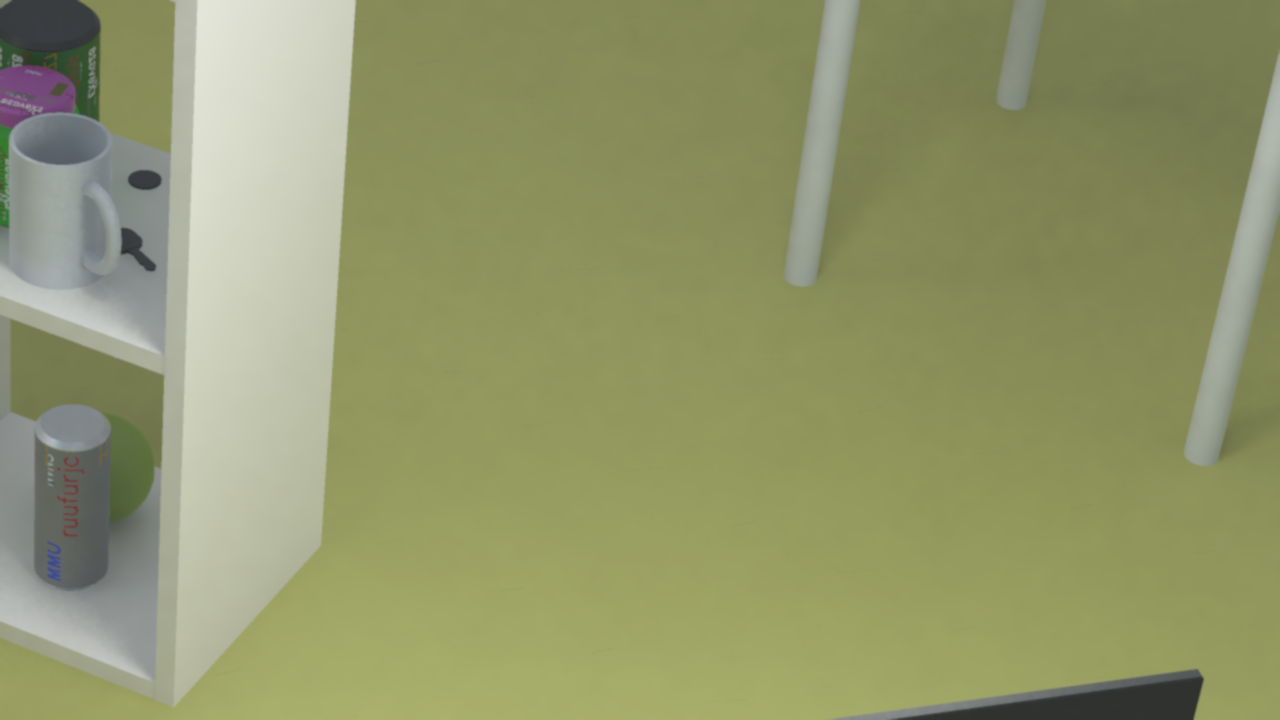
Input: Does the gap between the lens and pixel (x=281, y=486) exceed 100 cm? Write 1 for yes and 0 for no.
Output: 1
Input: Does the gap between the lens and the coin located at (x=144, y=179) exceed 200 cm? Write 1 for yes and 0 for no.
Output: 1
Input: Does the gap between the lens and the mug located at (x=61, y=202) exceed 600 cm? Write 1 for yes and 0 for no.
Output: 0
